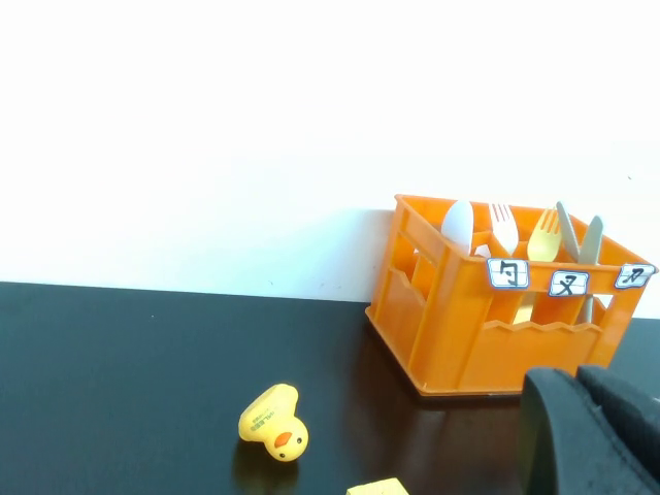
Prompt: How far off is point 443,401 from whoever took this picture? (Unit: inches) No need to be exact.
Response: 22in

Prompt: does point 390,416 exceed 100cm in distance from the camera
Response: No

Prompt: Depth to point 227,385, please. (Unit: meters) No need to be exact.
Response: 0.50m

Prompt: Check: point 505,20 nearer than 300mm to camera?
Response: No

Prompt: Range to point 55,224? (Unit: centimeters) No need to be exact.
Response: 55cm

